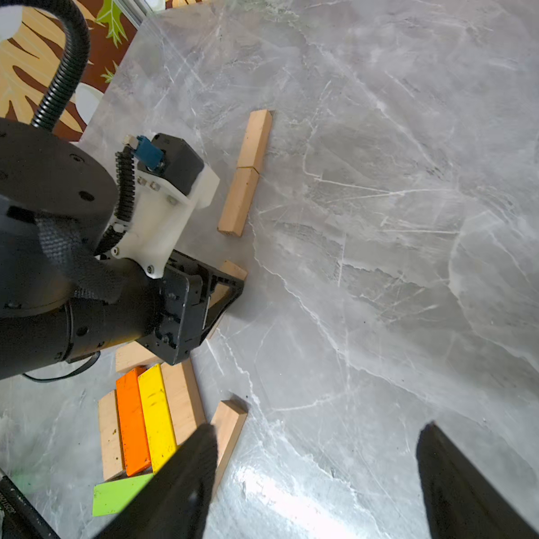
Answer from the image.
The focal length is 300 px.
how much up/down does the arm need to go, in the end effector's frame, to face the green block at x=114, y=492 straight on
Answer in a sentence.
In the end effector's frame, the green block at x=114, y=492's up/down displacement from the approach line is 0.215 metres down.
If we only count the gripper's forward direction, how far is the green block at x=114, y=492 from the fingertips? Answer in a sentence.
The approach depth from the fingertips to the green block at x=114, y=492 is about 0.102 metres.
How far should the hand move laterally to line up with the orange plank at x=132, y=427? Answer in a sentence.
The arm's lateral step to align the jaws with the orange plank at x=132, y=427 is 0.181 metres to the left.
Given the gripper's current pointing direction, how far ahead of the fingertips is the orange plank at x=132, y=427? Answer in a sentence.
The gripper's remaining advance to be level with the orange plank at x=132, y=427 is 0.137 metres.
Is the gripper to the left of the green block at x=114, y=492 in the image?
no
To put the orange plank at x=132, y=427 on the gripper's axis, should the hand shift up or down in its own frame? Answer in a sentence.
For pointing at the orange plank at x=132, y=427, the required vertical shift in the end effector's frame is down.
